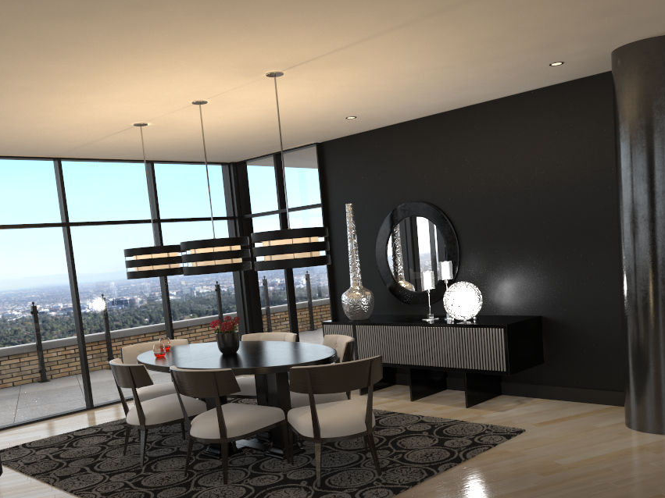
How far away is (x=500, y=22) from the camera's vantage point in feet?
13.7

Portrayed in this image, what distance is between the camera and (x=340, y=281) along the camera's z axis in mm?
7932

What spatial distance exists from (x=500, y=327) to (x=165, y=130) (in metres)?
3.52

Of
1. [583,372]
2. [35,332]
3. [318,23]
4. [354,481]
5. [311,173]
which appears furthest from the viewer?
[311,173]

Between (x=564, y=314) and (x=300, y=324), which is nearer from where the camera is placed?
(x=564, y=314)

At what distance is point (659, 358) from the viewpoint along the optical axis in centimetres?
481

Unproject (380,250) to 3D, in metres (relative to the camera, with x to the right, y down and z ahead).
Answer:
(0.52, 0.02, 7.44)

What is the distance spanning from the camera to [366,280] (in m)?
7.64

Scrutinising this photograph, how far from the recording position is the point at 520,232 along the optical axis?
6294mm

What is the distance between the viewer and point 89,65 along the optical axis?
14.1 ft

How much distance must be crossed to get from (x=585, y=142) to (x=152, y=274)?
3779 millimetres

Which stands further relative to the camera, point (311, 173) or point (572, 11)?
point (311, 173)

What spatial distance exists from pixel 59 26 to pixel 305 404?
3030 mm

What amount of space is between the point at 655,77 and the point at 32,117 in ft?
15.0

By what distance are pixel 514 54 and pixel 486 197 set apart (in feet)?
5.98

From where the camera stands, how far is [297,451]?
5.03m

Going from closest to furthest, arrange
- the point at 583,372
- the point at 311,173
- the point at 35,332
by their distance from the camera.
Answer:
the point at 583,372 < the point at 35,332 < the point at 311,173

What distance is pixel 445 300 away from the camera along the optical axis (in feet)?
20.4

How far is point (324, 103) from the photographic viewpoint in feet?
19.6

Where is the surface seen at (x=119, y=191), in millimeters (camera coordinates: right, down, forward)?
(-2421, -641, 7983)

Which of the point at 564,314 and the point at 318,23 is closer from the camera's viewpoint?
the point at 318,23

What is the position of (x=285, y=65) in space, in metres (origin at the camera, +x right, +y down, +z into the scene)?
(-0.31, -1.19, 4.68)

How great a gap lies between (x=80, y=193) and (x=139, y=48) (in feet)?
13.1
